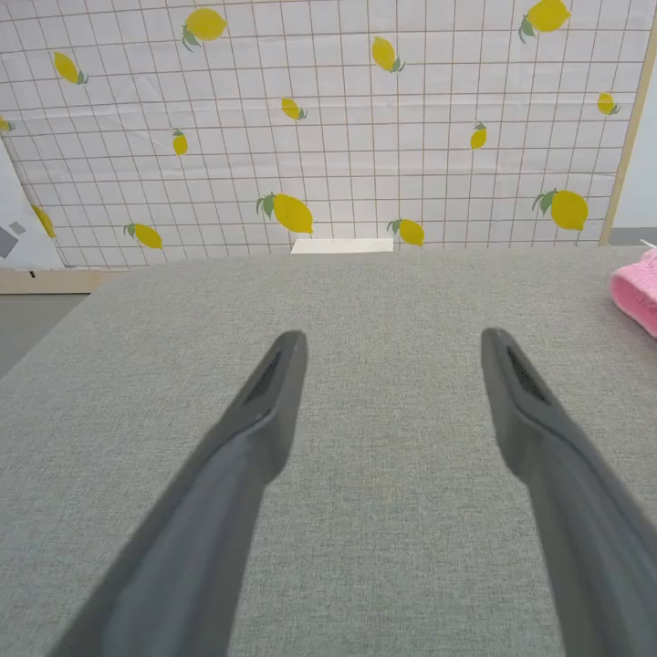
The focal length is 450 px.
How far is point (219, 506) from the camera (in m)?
0.066
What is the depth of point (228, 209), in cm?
97.0
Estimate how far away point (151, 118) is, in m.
0.863
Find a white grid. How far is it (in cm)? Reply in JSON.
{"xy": [379, 162], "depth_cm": 90.1}
